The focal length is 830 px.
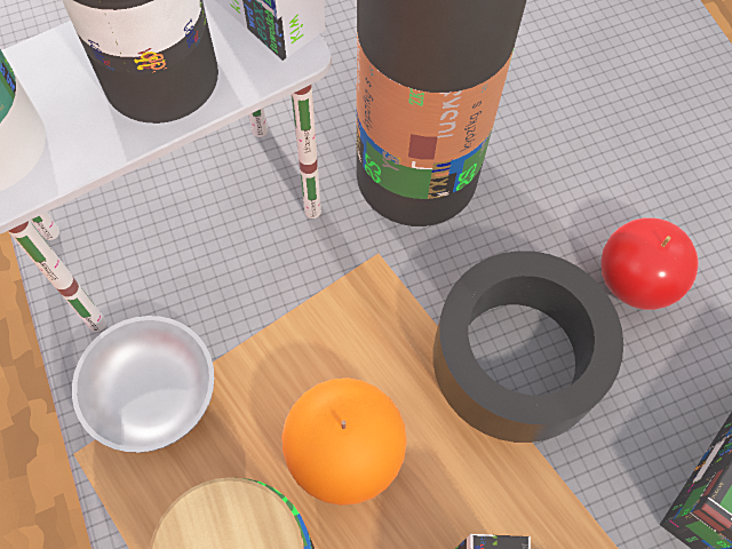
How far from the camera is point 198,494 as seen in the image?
396 millimetres

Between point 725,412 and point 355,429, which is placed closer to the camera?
point 355,429

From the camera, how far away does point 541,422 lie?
47.7 centimetres

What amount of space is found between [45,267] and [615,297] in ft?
1.185

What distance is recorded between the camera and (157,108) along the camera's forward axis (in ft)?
1.343

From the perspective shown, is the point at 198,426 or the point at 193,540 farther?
the point at 198,426

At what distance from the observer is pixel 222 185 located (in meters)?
0.593

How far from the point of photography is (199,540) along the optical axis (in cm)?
38.8

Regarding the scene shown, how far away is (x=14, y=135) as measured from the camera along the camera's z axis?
0.385 meters

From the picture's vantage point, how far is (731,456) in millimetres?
456

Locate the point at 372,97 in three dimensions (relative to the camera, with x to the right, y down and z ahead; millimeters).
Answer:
(4, -101, 473)

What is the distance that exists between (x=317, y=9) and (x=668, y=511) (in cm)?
35.7

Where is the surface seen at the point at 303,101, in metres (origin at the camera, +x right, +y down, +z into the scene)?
(-0.034, -0.095, 0.457)

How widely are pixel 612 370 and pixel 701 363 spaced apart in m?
0.092

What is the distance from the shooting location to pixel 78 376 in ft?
1.667

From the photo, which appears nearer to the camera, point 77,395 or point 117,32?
point 117,32

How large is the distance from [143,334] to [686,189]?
0.392m
